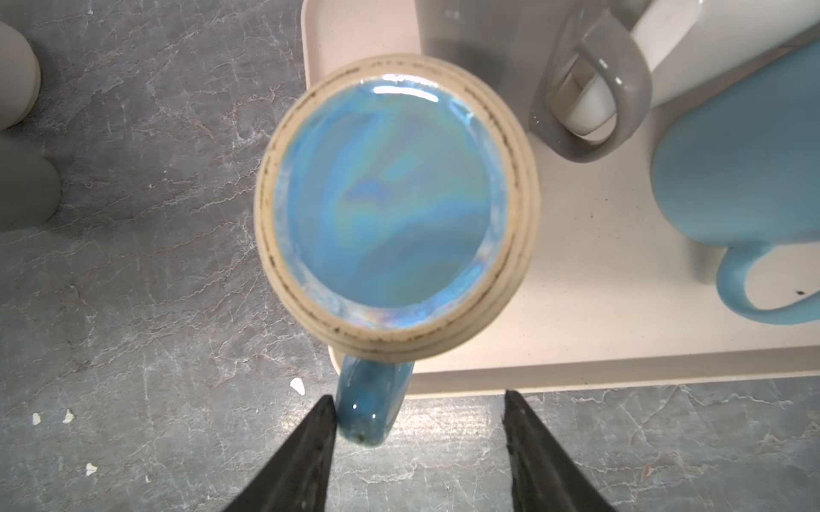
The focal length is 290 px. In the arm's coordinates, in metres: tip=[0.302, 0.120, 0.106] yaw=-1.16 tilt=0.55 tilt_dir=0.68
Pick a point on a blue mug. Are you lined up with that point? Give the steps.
Blue mug: pixel (736, 164)
Going straight down, the gripper lands at: (440, 337)
Gap right in the picture ≈ 0.135 m
Gap up in the picture ≈ 0.085 m
Picture right, in the arm's axes = (cos(yaw), sin(yaw)) = (cos(-1.16), sin(-1.16)) = (0.399, -0.917)
Picture up, in the arm's axes = (-sin(yaw), cos(yaw)) = (0.917, 0.399)
Move = gap right × picture right + gap up × picture up = 0.135 × (0.399, -0.917) + 0.085 × (0.917, 0.399) = (0.132, -0.090) m
Target = tip + move = (0.302, 0.120) + (0.132, -0.090) = (0.434, 0.030) m
Length of the move = √(0.132² + (-0.090)²) = 0.160 m
Lined up (within 0.02 m)? 0.160 ≥ 0.02, so no
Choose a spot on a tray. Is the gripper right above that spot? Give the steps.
Tray: pixel (616, 315)
Going straight down, the gripper lands at: (440, 337)
Gap right in the picture ≈ 0.107 m
Gap up in the picture ≈ 0.016 m
Picture right, in the arm's axes = (cos(yaw), sin(yaw)) = (cos(-1.16), sin(-1.16)) = (0.399, -0.917)
Picture up, in the arm's axes = (-sin(yaw), cos(yaw)) = (0.917, 0.399)
Move = gap right × picture right + gap up × picture up = 0.107 × (0.399, -0.917) + 0.016 × (0.917, 0.399) = (0.057, -0.092) m
Target = tip + move = (0.302, 0.120) + (0.057, -0.092) = (0.359, 0.028) m
Length of the move = √(0.057² + (-0.092)²) = 0.108 m
Lined up (within 0.02 m)? 0.108 ≥ 0.02, so no
